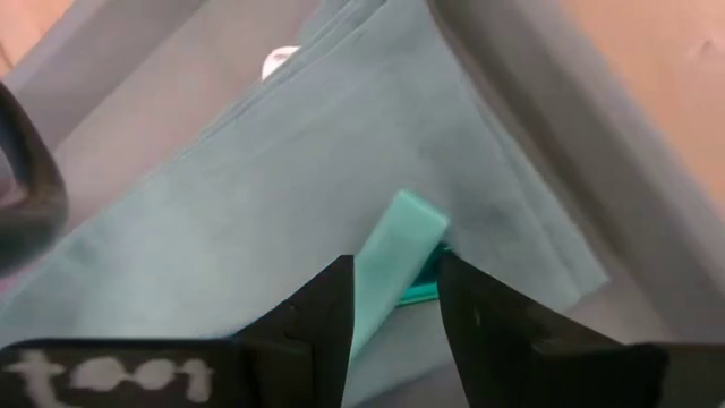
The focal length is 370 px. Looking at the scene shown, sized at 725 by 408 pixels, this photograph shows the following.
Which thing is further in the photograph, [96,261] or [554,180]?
[96,261]

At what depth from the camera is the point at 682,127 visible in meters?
0.108

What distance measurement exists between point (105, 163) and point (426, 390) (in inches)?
6.41

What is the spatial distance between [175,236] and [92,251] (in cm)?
4.3

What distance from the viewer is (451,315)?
0.092 meters

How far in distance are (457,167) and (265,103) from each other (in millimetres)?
75

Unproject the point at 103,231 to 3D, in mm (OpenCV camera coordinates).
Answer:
(-114, 10, 159)

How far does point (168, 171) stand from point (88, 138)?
0.152ft

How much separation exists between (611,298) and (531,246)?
0.091 ft

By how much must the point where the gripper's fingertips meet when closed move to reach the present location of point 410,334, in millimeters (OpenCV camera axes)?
(5, 24, 16)

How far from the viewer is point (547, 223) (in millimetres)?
115

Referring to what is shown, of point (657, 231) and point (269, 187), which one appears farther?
point (269, 187)

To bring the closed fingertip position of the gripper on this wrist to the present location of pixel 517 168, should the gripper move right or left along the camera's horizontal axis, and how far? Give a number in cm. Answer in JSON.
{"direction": "right", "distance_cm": 3.8}

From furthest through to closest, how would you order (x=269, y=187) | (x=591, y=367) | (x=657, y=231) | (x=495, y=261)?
(x=269, y=187), (x=495, y=261), (x=657, y=231), (x=591, y=367)

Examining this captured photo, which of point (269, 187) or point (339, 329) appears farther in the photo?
point (269, 187)

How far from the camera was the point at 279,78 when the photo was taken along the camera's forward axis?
0.452 feet

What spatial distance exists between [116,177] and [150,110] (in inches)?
1.33

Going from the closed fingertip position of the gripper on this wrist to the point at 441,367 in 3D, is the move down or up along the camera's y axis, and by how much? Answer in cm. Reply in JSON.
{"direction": "down", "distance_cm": 3.5}

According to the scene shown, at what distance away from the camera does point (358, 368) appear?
0.428 ft

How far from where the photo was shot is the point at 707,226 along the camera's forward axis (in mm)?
90

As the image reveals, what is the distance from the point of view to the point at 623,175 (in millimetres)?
98

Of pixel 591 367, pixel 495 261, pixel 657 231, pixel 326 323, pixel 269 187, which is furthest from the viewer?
pixel 269 187

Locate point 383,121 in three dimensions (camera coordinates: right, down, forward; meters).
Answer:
(0.006, -0.030, 0.128)

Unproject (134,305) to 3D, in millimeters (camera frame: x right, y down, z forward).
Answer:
(-99, 42, 156)

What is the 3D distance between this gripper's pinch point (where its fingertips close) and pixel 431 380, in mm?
45

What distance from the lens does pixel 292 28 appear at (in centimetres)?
13.6

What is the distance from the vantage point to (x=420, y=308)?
0.122m
